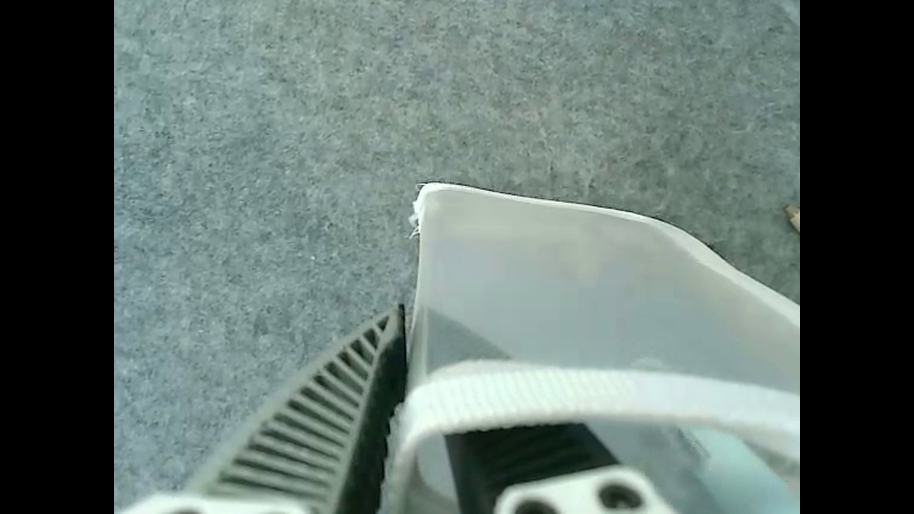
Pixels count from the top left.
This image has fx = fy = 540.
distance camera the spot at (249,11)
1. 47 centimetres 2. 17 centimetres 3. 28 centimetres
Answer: 3. 28 centimetres
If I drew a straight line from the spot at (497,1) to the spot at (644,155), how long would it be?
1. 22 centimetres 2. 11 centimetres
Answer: 2. 11 centimetres
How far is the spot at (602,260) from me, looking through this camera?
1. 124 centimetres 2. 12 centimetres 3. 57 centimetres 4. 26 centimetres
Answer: 4. 26 centimetres
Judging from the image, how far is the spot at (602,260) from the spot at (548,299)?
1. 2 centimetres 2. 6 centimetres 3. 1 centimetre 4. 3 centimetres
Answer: 4. 3 centimetres
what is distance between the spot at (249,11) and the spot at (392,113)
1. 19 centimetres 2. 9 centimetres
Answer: 2. 9 centimetres
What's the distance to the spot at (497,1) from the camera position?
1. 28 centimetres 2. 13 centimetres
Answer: 1. 28 centimetres
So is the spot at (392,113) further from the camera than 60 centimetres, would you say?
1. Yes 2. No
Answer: 2. No
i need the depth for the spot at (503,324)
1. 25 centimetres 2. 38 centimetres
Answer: 1. 25 centimetres
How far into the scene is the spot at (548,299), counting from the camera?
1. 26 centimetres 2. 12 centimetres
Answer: 1. 26 centimetres
